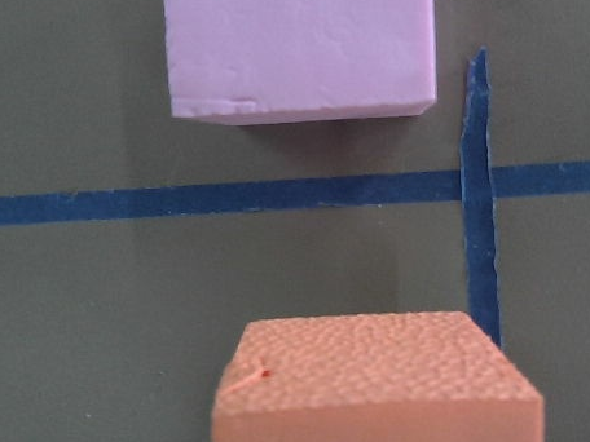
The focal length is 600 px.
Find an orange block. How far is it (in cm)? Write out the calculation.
Position in the image: (365, 406)
Edges: (215, 405), (542, 405)
Size in the image = 542 - 215 = 327 px
Physical size ≈ 5.2 cm
Distance from the camera = focal length · physical size / size in the image = 600 · 5.2 / 327 = 9.5 cm
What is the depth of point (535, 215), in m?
0.188
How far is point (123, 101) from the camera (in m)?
0.197
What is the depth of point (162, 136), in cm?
19.6
